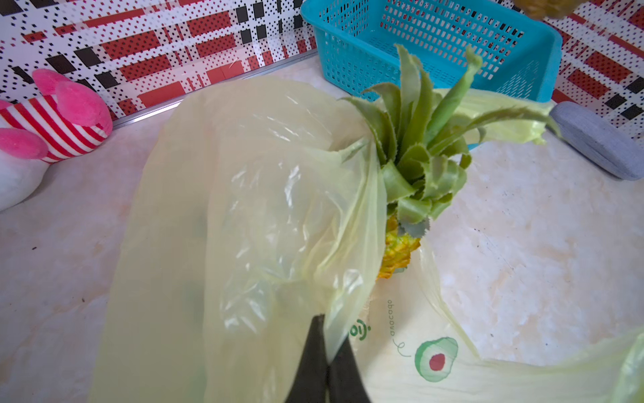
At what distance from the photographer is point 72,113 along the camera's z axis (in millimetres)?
263

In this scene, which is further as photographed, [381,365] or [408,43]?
[408,43]

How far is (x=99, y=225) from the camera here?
10.80 inches

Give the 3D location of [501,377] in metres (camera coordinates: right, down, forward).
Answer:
(0.189, 0.179, 0.242)

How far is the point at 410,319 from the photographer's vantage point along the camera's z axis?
0.259 meters

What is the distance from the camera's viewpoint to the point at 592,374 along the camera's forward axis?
0.251 metres

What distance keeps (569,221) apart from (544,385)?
0.731 ft

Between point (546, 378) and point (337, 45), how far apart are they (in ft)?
1.519

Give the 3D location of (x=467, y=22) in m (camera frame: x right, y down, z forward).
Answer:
(0.262, -0.305, 0.416)

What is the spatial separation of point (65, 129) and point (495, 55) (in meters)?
0.664

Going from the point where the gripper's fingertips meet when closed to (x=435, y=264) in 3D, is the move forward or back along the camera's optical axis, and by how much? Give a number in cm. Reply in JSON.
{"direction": "forward", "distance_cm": 19.5}

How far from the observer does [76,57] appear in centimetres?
30.0

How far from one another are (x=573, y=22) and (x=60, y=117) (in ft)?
2.718

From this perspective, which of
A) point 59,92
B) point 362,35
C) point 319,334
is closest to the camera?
point 319,334

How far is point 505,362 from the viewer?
0.249m

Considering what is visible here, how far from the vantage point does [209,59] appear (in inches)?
15.86

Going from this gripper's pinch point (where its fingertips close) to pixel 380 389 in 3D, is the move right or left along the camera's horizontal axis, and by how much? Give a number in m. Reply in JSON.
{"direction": "right", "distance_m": 0.055}

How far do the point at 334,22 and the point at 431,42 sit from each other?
0.696ft

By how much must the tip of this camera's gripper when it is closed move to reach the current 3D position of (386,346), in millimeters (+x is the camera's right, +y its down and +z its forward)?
(66, 97, 147)

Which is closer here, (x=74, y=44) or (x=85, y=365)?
(x=85, y=365)

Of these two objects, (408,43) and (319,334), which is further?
(408,43)

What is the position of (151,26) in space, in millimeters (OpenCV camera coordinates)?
(-249, -231, 322)

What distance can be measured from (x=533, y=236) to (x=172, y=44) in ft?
1.976

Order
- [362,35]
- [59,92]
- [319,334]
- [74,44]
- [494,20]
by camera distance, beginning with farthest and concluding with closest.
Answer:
[362,35]
[494,20]
[74,44]
[59,92]
[319,334]

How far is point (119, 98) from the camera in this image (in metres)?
0.361

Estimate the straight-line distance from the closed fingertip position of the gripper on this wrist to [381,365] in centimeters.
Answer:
18.5

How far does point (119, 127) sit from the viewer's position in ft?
1.106
